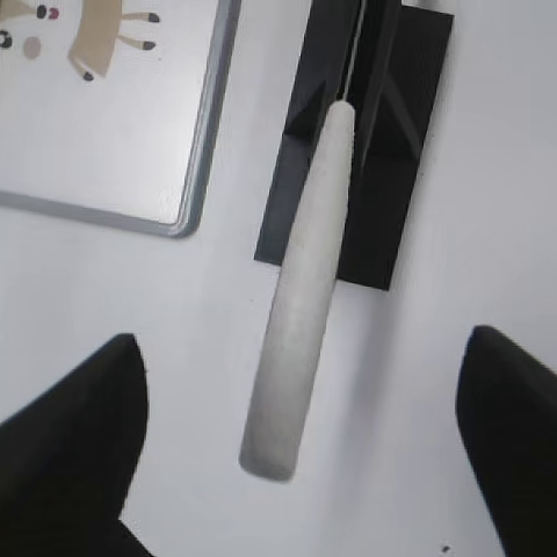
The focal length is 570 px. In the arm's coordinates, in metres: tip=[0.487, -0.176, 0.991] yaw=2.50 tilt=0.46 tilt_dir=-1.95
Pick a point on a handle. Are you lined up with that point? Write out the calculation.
Handle: pixel (302, 315)
Going straight down, the gripper lands at: (325, 337)
Offset right in the picture ≈ -0.007 m
Offset up in the picture ≈ 0.007 m
Picture right, in the arm's axes = (cos(yaw), sin(yaw)) = (cos(2.50), sin(2.50)) = (-0.801, 0.598)
Picture up, in the arm's axes = (-sin(yaw), cos(yaw)) = (-0.598, -0.801)
Move = offset right · picture right + offset up · picture up = -0.007 · (-0.801, 0.598) + 0.007 · (-0.598, -0.801) = (0.001, -0.010) m
Target = tip + move = (0.487, -0.176) + (0.001, -0.010) = (0.488, -0.186) m
Distance to move = √(0.001² + (-0.010)²) = 0.010 m
Lined up (within 0.02 m)? 0.010 < 0.02, so yes
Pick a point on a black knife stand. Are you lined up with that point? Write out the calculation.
Black knife stand: pixel (359, 151)
Going straight down, the gripper lands at: (325, 337)
Offset right in the picture ≈ 0.011 m
Offset up in the picture ≈ 0.063 m
Picture right, in the arm's axes = (cos(yaw), sin(yaw)) = (cos(2.50), sin(2.50)) = (-0.801, 0.598)
Picture up, in the arm's axes = (-sin(yaw), cos(yaw)) = (-0.598, -0.801)
Move = offset right · picture right + offset up · picture up = 0.011 · (-0.801, 0.598) + 0.063 · (-0.598, -0.801) = (-0.046, -0.044) m
Target = tip + move = (0.487, -0.176) + (-0.046, -0.044) = (0.441, -0.220) m
Distance to move = √((-0.046)² + (-0.044)²) = 0.064 m
Lined up (within 0.02 m)? 0.064 ≥ 0.02, so no
